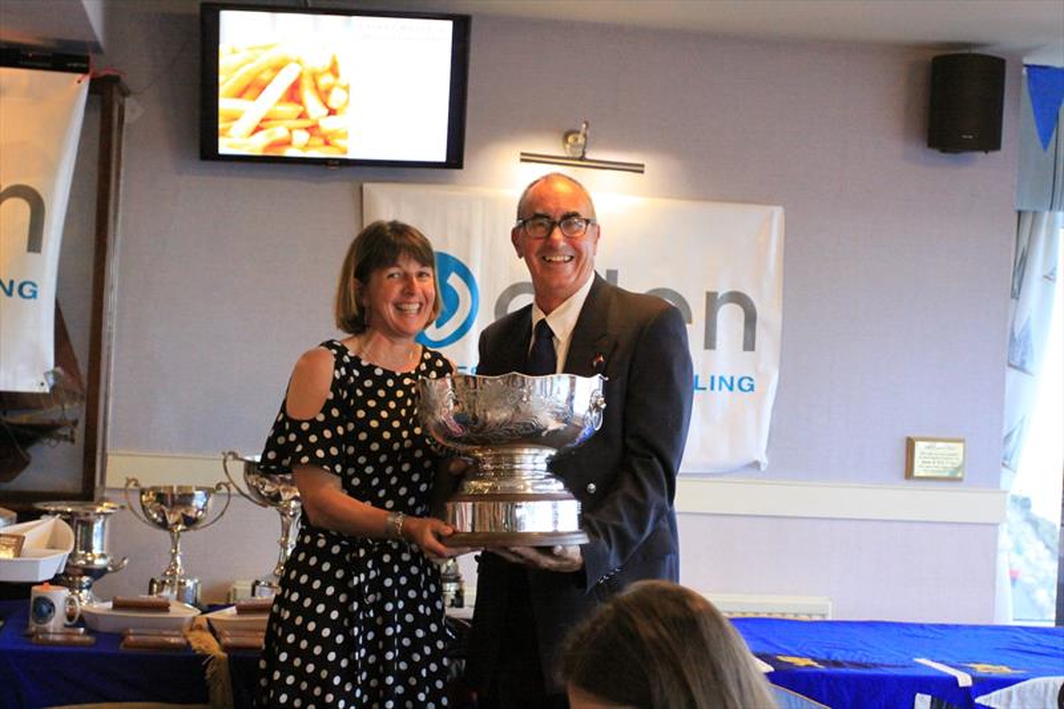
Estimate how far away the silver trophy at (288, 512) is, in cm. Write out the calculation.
Edges: (238, 452), (272, 598)
Real span ≈ 37.0 cm
Span in the image = √((272 - 238)² + (598 - 452)²) = 150 px
Focal length ≈ 1380 px
Distance from the camera = focal length × real span / span in the image = 1380 × 37.0 / 150 = 340.4 cm
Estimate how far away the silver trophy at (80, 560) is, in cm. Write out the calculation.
Edges: (80, 501), (81, 603)
Real span ≈ 23.8 cm
Span in the image = √((81 - 80)² + (603 - 501)²) = 102 px
Distance from the camera = focal length × real span / span in the image = 1380 × 23.8 / 102 = 322.0 cm
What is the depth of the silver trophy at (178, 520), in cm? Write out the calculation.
Edges: (183, 484), (183, 603)
Real span ≈ 29.4 cm
Span in the image = 603 - 484 = 119 px
Distance from the camera = focal length × real span / span in the image = 1380 × 29.4 / 119 = 340.9 cm
